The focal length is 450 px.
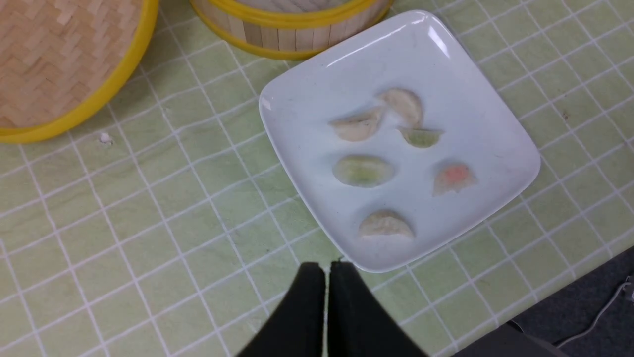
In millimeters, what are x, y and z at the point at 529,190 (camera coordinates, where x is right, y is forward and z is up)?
(222, 474, -6)

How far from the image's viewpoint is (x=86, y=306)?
1.377ft

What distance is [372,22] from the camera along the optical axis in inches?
19.65

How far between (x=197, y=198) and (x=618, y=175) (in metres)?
0.45

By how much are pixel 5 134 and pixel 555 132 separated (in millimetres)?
555

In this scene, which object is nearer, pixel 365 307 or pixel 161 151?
pixel 365 307

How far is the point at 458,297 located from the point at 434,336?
0.04 meters

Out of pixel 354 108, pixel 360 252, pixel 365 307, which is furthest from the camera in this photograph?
pixel 354 108

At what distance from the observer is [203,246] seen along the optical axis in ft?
1.44

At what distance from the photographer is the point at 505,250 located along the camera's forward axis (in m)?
0.46

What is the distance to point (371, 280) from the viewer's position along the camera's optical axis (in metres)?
0.44

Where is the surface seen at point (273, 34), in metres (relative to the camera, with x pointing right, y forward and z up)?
(-0.047, 0.458, 0.153)

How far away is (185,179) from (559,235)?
1.272ft

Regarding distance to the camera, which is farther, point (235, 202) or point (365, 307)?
point (235, 202)

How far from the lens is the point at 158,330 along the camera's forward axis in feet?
1.37

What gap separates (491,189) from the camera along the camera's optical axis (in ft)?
1.53

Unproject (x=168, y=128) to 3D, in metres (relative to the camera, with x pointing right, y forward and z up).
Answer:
(-0.158, 0.471, 0.059)

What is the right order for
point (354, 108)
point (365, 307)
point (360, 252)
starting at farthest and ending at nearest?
point (354, 108) > point (360, 252) > point (365, 307)

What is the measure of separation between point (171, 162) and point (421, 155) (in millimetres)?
260

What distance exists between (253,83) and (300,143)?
90 mm

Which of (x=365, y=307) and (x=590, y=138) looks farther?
(x=590, y=138)

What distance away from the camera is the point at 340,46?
48.5 centimetres

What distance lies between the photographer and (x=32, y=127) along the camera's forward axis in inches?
16.17
